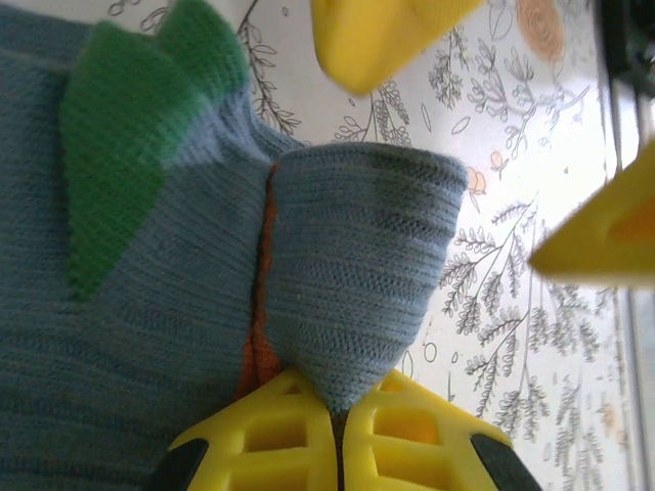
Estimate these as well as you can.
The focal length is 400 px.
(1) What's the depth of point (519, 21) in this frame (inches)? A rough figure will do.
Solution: It's 7 in away.
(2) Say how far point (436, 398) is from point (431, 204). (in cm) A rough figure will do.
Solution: ~4 cm
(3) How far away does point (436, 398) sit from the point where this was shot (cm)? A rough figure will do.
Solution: Somewhere near 8 cm.
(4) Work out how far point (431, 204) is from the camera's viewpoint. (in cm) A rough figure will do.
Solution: Approximately 8 cm.
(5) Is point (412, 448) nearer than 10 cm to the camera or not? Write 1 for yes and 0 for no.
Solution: 1
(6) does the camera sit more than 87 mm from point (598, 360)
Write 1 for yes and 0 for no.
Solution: 1
